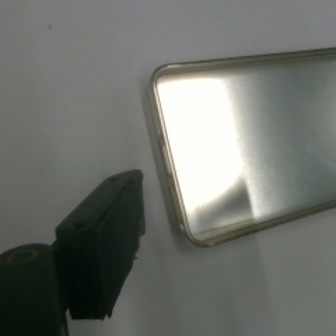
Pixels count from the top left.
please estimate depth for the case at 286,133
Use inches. 5.9 in, roughly.
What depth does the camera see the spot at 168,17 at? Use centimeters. The camera is 14.3 cm from the spot at 168,17.
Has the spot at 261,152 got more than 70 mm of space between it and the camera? yes
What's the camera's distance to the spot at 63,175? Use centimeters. It's roughly 13.1 cm from the lens.
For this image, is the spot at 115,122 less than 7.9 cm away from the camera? no
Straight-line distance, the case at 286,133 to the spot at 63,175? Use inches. Roughly 4.1 in.
